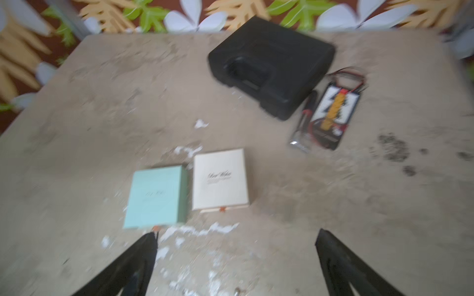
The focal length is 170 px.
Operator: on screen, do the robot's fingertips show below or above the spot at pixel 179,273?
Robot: above
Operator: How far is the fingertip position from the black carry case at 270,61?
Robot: around 34.5cm
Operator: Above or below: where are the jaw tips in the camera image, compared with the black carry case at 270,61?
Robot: below
